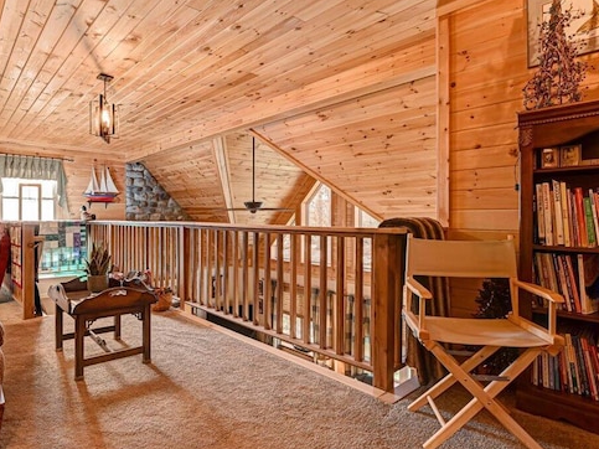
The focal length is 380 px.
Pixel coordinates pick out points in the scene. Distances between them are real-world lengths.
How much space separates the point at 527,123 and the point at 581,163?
303 millimetres

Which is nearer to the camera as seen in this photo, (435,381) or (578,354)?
(578,354)

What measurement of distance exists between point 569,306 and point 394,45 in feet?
6.83

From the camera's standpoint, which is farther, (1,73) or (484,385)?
(1,73)

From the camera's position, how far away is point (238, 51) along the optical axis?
2.90m

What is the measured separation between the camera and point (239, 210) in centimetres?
627

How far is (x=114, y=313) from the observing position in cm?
228

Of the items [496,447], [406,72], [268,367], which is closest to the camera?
[496,447]

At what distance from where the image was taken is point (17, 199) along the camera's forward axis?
19.3 feet

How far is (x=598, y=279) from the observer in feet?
6.33

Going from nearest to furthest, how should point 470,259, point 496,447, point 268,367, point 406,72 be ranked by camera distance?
1. point 496,447
2. point 470,259
3. point 268,367
4. point 406,72

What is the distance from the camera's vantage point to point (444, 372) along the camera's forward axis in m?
2.26

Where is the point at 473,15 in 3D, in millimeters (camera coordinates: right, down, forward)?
(1051, -1276, 2340)

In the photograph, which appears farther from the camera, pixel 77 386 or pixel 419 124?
pixel 419 124

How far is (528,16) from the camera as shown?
6.95 ft

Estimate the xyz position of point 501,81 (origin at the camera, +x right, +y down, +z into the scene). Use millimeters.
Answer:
(1162, -832, 2245)

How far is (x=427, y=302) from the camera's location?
2.29 meters

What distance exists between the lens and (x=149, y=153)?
6.21m

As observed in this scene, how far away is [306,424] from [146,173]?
21.6ft

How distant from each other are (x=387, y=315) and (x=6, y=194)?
641 cm

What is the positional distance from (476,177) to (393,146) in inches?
59.5

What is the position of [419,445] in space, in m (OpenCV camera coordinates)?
(0.51, 0.95, 1.70)

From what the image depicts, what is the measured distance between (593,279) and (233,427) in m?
1.84
